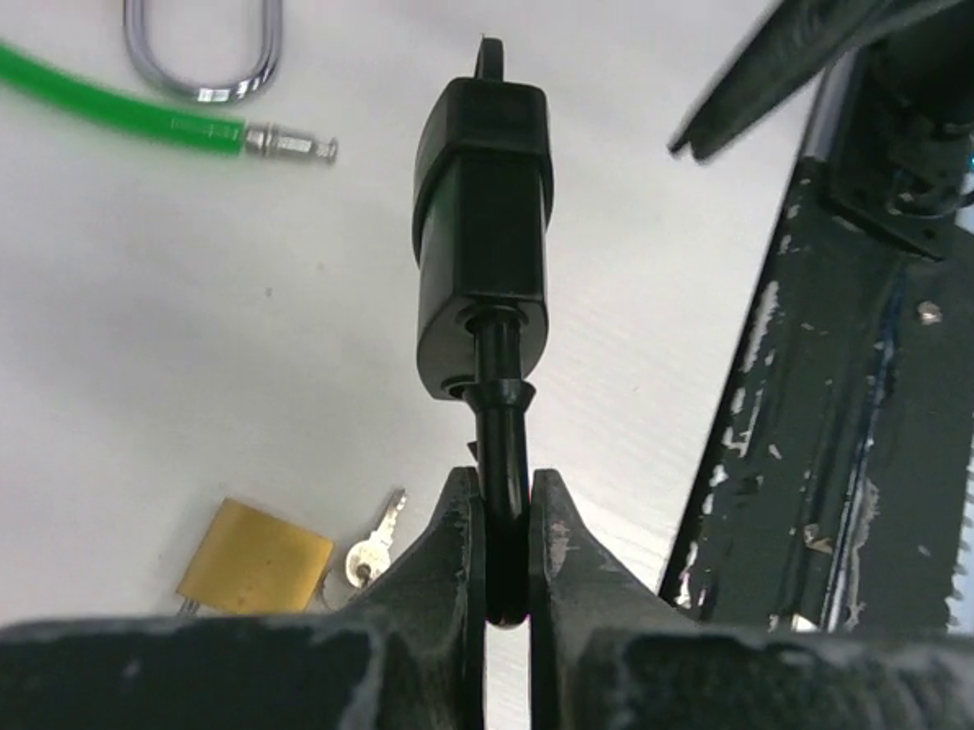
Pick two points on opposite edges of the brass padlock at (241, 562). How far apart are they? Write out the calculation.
True size: about 3.7 cm
Endpoints: (200, 545), (314, 592)
Size in pixels = sqrt((314 - 200)^2 + (592 - 545)^2) = 123 px
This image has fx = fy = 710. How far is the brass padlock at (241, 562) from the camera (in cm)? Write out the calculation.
Distance = focal length * true size / size in pixels = 710 * 3.7 / 123 = 21.4 cm
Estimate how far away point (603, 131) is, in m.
0.312
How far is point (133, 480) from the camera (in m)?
0.220
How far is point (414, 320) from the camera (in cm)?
26.1
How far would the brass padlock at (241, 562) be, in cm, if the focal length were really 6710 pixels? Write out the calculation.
Distance = focal length * true size / size in pixels = 6710 * 3.7 / 123 = 201.8 cm
